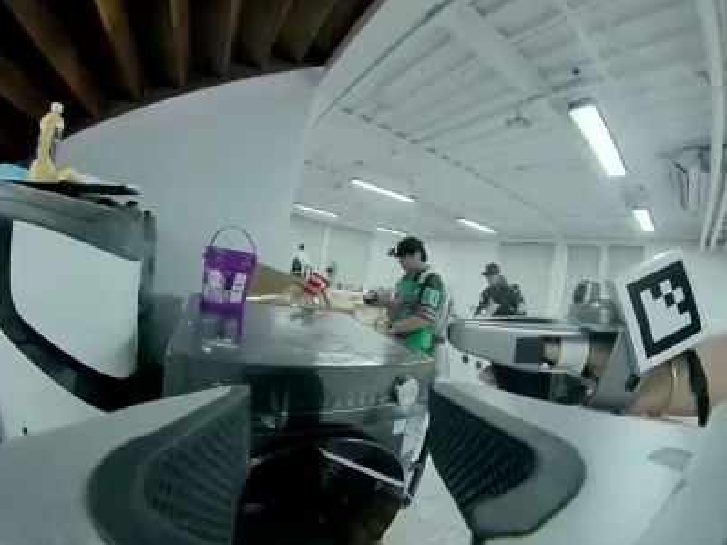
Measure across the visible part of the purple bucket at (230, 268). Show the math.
Physical span ≈ 13.6 cm
Edge pixels: (205, 269), (252, 273)
Span in the image = √((252 − 205)² + (273 − 269)²) = 47 px
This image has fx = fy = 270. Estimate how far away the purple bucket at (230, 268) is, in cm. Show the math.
Distance = focal length × physical span ÷ span in the image = 270 × 13.6 ÷ 47 = 78.1 cm
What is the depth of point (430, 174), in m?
3.869
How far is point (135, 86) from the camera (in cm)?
122.0
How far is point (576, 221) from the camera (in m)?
3.879
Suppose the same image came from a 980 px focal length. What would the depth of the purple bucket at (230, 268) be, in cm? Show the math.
Distance = focal length × physical span ÷ span in the image = 980 × 13.6 ÷ 47 = 283.6 cm
